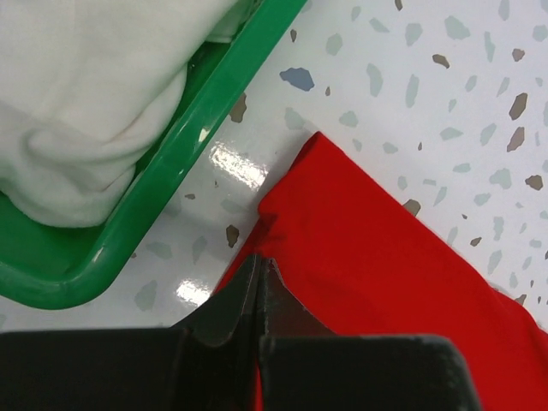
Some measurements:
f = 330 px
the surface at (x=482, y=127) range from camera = 22.5 cm.
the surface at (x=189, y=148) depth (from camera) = 10.9 cm.
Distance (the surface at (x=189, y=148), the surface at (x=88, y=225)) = 6.0 cm.
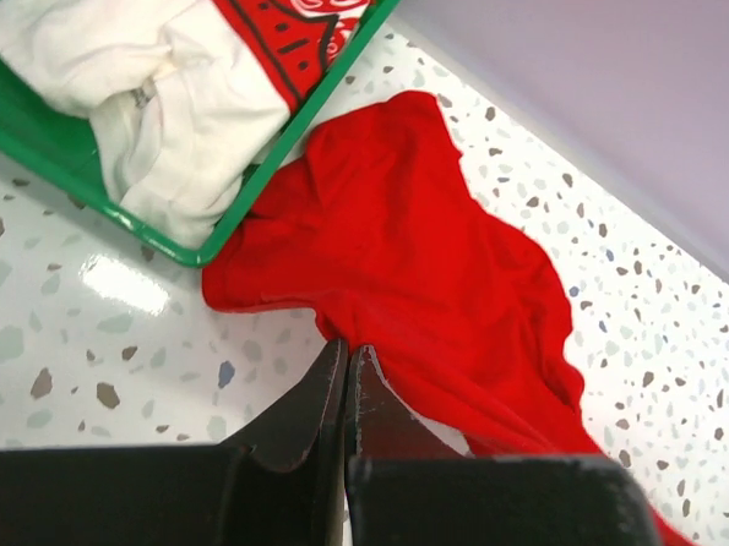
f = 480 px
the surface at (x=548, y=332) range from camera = 49.3 cm.
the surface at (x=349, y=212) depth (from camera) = 43.7 cm.
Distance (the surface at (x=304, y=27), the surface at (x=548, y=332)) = 37.8 cm.
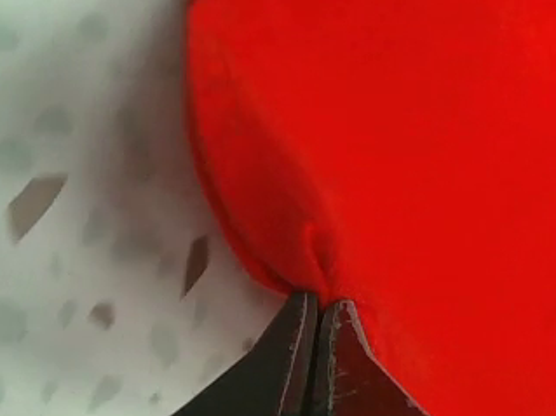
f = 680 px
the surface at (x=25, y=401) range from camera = 24.7 cm.
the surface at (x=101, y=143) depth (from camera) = 26.2 cm.
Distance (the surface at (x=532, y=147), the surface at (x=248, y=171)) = 25.8 cm.
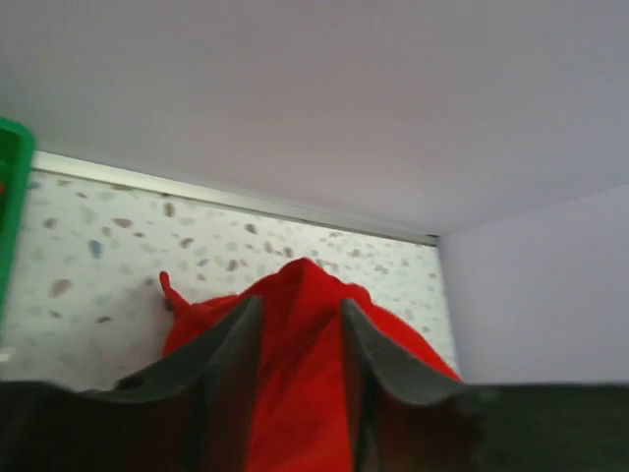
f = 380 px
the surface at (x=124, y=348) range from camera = 41.4 cm.
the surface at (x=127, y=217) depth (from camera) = 45.1 cm.
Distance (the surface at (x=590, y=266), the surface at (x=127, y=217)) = 88.6 cm.
